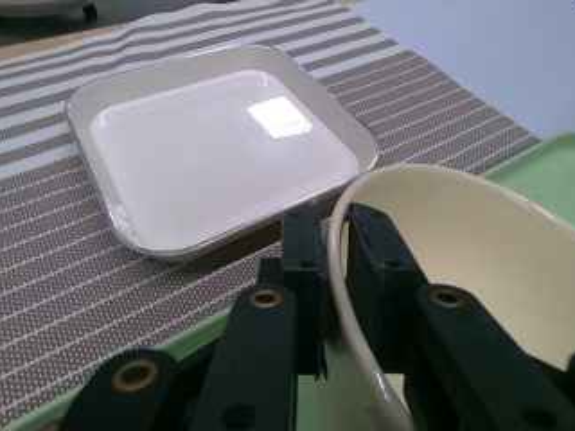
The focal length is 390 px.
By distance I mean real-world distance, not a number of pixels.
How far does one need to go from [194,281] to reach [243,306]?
4.70 inches

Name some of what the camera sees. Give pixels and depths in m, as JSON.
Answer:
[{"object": "cream bowl", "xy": [504, 288], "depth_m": 0.144}, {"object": "white square plate", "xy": [216, 144], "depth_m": 0.242}, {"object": "striped placemat", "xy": [9, 225], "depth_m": 0.196}]

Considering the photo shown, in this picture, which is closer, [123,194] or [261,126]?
[123,194]

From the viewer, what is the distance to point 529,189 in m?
0.231

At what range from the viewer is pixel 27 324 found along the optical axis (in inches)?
6.49

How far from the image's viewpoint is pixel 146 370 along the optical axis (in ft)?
0.195

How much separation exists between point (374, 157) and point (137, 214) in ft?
0.436

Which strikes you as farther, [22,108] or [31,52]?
[31,52]

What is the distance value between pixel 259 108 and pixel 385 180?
159 millimetres

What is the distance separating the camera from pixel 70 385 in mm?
150

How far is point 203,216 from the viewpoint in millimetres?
205

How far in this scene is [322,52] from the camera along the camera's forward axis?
0.322 m

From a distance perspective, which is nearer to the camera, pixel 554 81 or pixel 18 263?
pixel 18 263

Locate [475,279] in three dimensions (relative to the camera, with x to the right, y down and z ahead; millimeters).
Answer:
(72, 25, 149)

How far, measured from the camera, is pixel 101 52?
30.4cm

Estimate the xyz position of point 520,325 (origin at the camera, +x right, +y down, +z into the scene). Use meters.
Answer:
(0.084, 0.040, 0.138)

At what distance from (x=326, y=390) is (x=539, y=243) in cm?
10.2

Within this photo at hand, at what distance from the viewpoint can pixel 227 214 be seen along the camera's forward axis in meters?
0.206
